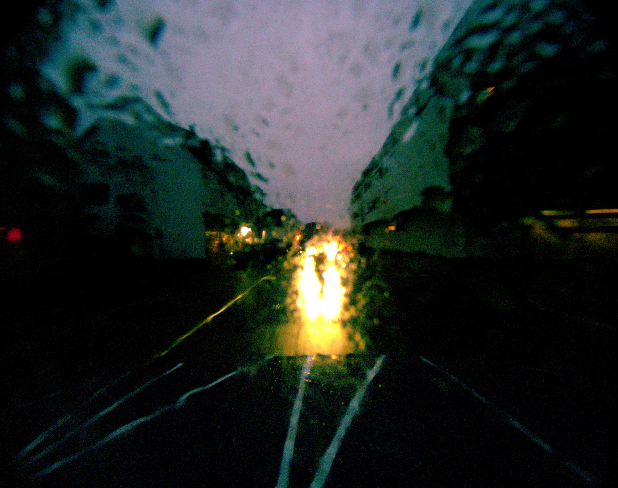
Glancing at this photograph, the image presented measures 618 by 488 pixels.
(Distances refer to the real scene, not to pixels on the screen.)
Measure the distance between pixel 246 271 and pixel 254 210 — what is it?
17192 millimetres

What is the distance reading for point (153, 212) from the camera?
1531 centimetres

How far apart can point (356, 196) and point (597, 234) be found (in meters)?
29.1

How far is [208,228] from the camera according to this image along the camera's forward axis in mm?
16295

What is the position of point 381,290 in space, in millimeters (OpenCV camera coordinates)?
(2524, 1556, 7719)

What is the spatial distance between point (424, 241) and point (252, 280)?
1197 centimetres

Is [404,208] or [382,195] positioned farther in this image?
[382,195]

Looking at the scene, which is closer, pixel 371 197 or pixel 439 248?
pixel 439 248

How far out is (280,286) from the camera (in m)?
8.47

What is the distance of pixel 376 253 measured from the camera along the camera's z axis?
91.4 feet

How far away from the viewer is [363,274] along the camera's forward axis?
11464 millimetres

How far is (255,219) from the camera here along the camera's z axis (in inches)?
1154

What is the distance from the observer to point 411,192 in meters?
15.2

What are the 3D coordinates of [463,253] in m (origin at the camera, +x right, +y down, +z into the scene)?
(7.85, 0.38, 11.11)

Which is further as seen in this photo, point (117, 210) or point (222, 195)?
point (222, 195)

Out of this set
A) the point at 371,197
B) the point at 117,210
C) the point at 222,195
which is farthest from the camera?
the point at 371,197

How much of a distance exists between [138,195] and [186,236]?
14.5ft

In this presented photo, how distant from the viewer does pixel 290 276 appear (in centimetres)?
1109

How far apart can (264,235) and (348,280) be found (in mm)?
27635

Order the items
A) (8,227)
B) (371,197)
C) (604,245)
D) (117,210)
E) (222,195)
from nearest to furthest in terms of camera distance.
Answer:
(8,227)
(604,245)
(117,210)
(222,195)
(371,197)

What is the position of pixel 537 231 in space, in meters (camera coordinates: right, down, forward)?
(10.93, -0.73, 10.42)

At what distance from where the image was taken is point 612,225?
1001cm

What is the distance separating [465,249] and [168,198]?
18.6 metres
